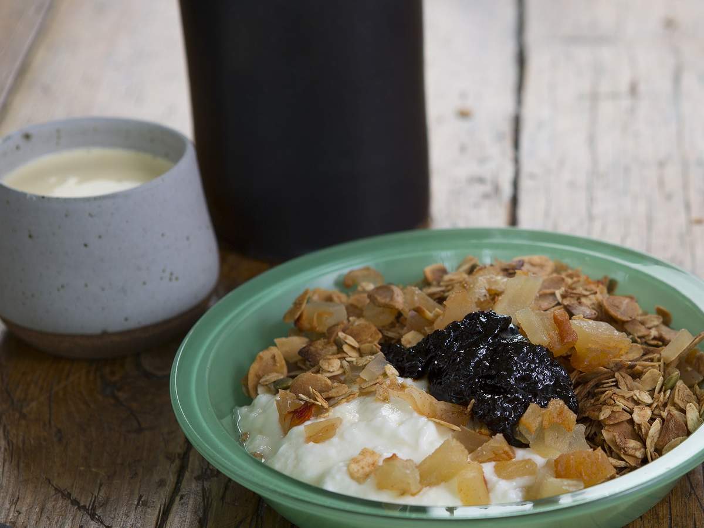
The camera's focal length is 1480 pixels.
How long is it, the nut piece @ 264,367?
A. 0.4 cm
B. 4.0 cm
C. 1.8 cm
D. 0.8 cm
C.
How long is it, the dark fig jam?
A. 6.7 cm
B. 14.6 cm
A.
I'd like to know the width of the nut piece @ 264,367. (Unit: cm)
1.2 cm
